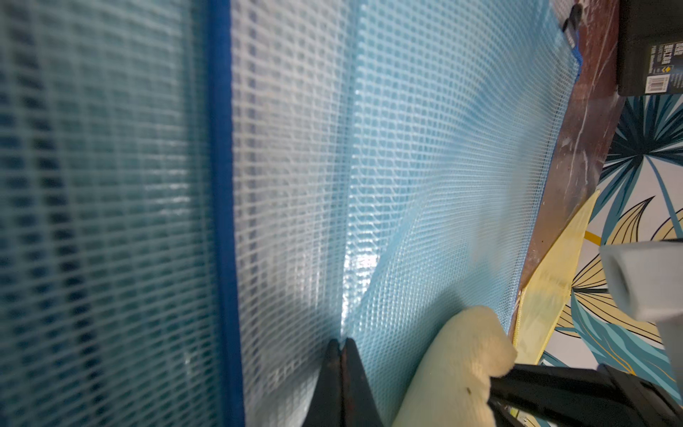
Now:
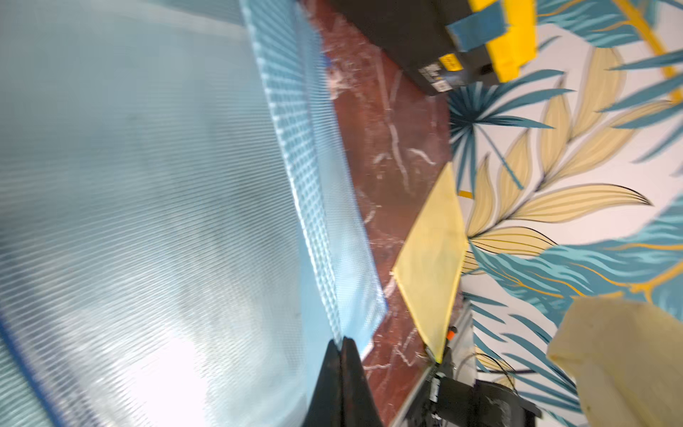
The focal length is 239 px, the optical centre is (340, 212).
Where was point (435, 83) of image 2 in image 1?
[653, 77]
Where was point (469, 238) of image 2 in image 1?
[573, 290]
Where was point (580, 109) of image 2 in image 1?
out of view
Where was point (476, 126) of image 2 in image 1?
[647, 159]
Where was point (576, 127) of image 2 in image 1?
out of view
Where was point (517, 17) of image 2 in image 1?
out of view
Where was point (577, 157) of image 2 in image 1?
out of view
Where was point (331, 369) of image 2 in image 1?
on the gripper
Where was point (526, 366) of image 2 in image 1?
out of view
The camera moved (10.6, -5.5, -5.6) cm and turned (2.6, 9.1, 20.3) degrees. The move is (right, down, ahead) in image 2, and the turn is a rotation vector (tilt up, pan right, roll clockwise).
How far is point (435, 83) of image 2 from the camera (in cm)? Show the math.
In image 1: (653, 77)
Lens distortion: small, but non-square pixels can throw off triangulation
Depth ≈ 44.5 cm
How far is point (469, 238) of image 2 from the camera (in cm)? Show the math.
In image 1: (573, 290)
Lens distortion: small
With the camera's turn undone = (573, 290) rotated by (-2.6, -9.1, -20.3) degrees = (522, 221)
Parallax in x = 522 − 469 = 53 px
Pixels from centre = 522 − 340 = 182 px
Depth = (focal length × move right − pixels from centre × move ahead) / parallax = (239 × 10.6 − 182 × (-5.6)) / 53 = (2533.4 − (-1019.2)) / 53 = 3552.6 / 53 = 67.0 cm
